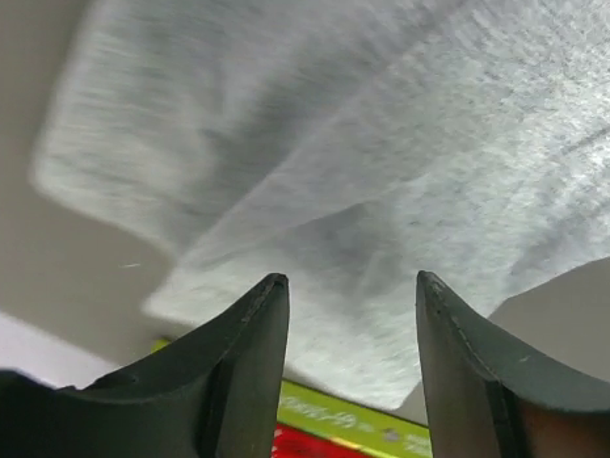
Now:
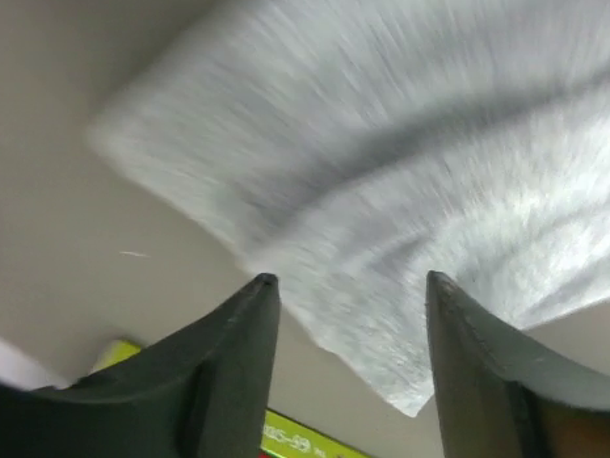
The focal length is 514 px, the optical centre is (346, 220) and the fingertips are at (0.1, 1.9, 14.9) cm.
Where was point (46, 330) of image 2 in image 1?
[96, 334]
